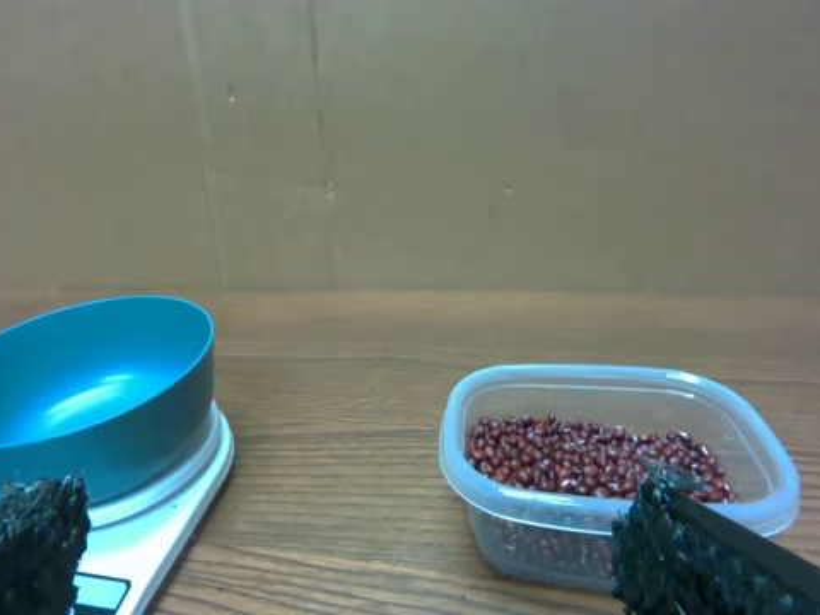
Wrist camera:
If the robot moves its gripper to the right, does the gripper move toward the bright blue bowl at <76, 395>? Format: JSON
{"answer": false}
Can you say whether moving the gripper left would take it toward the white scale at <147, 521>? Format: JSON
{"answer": true}
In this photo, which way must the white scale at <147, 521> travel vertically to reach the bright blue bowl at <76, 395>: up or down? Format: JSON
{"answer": "up"}
